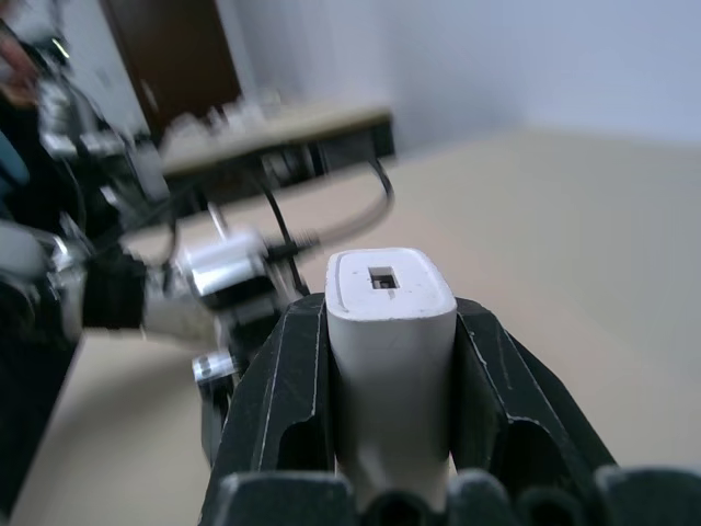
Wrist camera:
Prompt: What's the depth to the white charger at <391, 340>?
a) 3 in
b) 12 in
c) 6 in
d) 1 in
Response: a

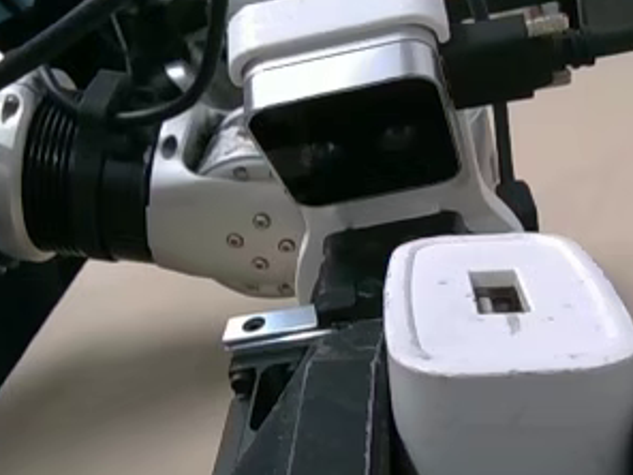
Prompt: What's the depth to the charger at <510, 435>?
Response: 3 in

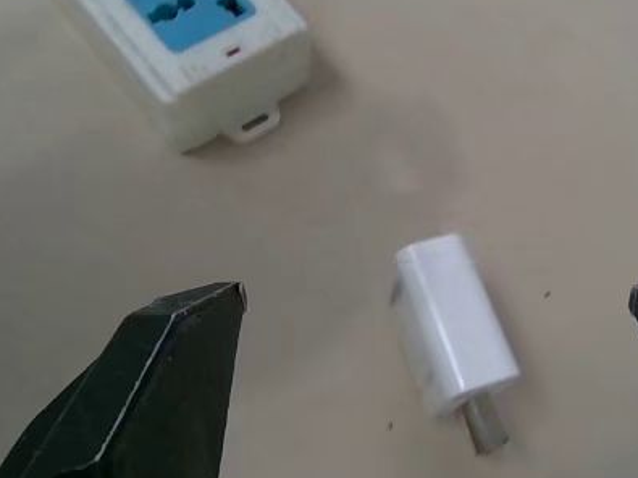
Prompt: What's the depth to the charger at <454, 336>?
a) 70 in
b) 7 in
c) 32 in
d) 15 in
Response: b

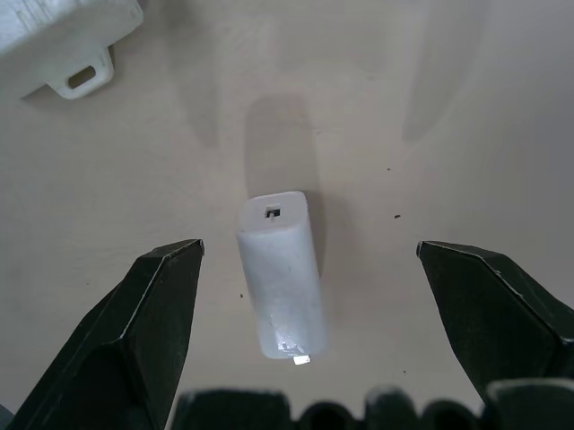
Prompt: What's the depth to the white charger at <279, 270>?
a) 4 in
b) 2 in
Response: a

